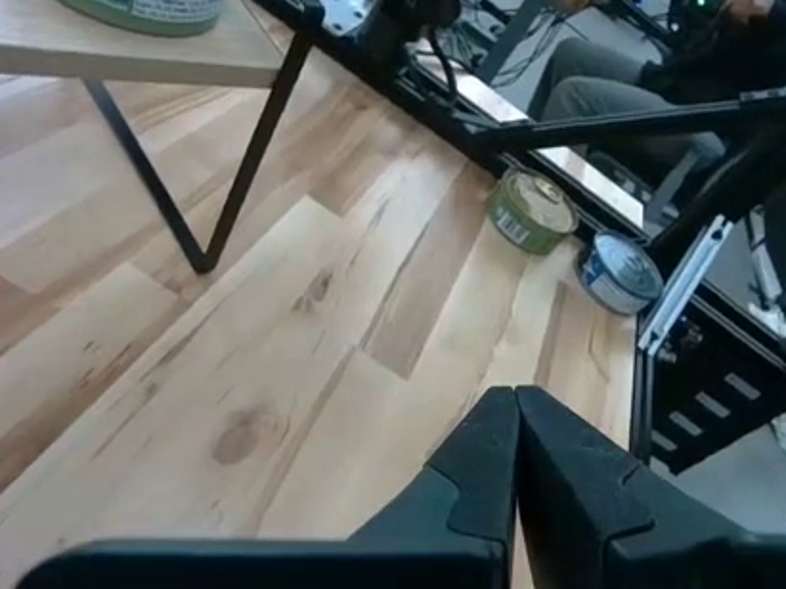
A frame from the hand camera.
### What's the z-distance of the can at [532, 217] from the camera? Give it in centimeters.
About 57 centimeters.

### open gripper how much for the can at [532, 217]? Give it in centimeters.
Roughly 8 centimeters.

